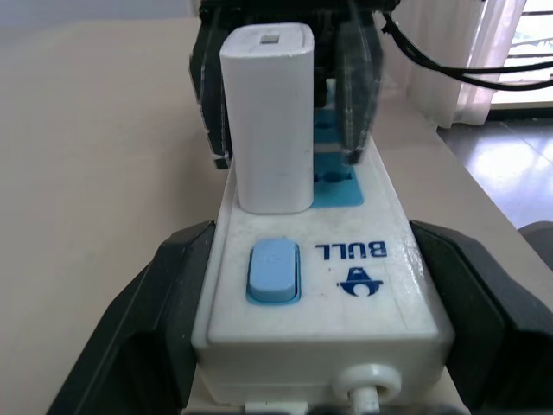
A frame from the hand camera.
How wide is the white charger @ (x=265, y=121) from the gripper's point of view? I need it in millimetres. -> Around 22 mm.
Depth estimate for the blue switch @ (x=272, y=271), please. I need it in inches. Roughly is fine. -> Around 3 in.
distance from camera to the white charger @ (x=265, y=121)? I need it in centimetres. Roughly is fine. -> Around 9 cm.
